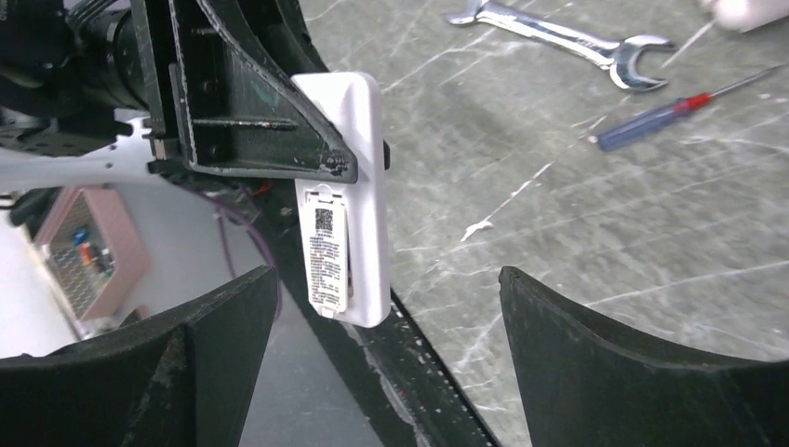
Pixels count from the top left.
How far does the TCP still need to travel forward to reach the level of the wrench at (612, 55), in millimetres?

253 millimetres.

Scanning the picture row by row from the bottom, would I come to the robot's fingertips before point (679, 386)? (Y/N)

N.

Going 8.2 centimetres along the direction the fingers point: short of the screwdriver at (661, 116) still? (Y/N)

Y.

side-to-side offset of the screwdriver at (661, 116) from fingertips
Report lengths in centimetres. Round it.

Right 22 centimetres.

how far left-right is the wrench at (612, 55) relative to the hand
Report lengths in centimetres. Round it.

Right 19 centimetres.

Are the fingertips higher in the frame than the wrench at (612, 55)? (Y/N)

N.

